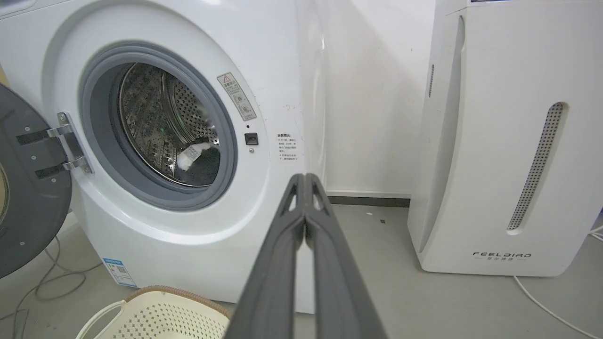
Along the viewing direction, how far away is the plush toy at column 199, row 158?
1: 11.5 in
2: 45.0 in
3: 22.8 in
3
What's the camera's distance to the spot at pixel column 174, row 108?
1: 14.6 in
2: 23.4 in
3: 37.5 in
2
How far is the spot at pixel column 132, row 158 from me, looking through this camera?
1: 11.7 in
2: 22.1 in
2
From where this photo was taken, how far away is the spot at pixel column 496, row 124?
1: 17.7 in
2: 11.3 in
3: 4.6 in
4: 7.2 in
1
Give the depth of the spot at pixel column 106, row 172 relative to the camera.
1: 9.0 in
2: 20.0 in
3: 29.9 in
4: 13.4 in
2
